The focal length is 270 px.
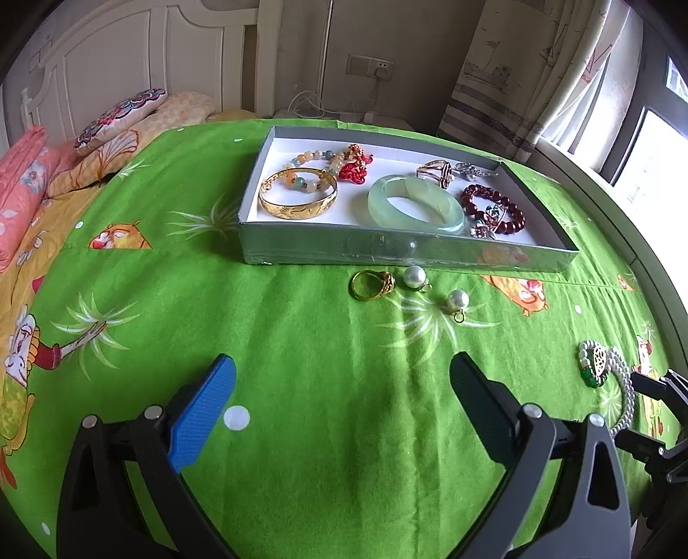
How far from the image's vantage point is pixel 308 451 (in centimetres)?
9.6

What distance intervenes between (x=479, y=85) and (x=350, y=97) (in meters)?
0.491

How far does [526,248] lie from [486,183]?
164 mm

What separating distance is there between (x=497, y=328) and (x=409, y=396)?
79 mm

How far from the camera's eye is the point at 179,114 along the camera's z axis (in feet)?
1.920

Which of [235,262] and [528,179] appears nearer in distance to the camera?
[235,262]

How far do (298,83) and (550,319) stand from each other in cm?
103.3

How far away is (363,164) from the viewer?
240 mm

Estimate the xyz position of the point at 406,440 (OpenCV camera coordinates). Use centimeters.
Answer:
(2.9, 7.2, 10.3)

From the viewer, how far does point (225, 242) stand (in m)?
0.163

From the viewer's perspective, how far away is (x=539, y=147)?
0.482 metres

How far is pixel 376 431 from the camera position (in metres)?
0.105

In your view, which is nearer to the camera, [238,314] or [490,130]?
[238,314]

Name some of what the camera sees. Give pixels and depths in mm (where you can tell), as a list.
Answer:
- gold ring (371,283)
- red knot (353,172): 226 mm
- dark red bead bracelet (494,206)
- pale green jade bangle (416,205)
- jewelry box (387,254): 157 mm
- gold bangle (298,201)

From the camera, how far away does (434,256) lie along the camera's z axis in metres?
0.162

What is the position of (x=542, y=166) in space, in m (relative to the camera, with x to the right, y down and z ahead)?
(0.511, -0.298, 0.484)

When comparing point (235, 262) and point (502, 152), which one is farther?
point (502, 152)

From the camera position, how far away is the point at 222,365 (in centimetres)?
10.0
